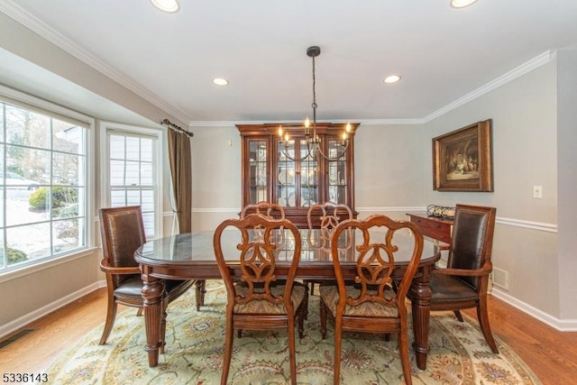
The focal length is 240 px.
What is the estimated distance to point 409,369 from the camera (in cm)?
139

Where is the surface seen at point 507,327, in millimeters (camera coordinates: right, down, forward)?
(1835, 1135, 2021)

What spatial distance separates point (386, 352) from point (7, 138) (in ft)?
11.6

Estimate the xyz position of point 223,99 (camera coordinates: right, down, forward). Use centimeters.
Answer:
(-82, -117, 303)

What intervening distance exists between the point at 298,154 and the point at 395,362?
2.67 m

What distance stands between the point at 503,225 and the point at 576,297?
2.48ft

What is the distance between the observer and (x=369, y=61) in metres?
2.13

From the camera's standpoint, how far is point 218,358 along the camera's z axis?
1.68m

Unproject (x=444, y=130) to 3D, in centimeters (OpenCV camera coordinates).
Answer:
(221, -88, 341)

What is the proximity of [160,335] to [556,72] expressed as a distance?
370 centimetres

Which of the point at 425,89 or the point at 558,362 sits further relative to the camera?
the point at 425,89

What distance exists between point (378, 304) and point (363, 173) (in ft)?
8.89

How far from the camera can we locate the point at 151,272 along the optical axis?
155 centimetres

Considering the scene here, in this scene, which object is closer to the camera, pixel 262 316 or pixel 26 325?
pixel 262 316

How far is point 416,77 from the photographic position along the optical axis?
8.07ft

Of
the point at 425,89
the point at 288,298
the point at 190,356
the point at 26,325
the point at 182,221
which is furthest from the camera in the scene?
the point at 182,221

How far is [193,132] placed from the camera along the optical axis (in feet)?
13.0

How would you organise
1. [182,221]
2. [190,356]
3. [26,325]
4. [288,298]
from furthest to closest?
[182,221] → [26,325] → [190,356] → [288,298]

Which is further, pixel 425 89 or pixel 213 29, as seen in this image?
pixel 425 89

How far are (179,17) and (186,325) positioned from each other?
2367 mm

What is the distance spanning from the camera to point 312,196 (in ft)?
12.1

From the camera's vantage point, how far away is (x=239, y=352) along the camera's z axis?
173 centimetres

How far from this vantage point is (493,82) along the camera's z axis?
2.56m
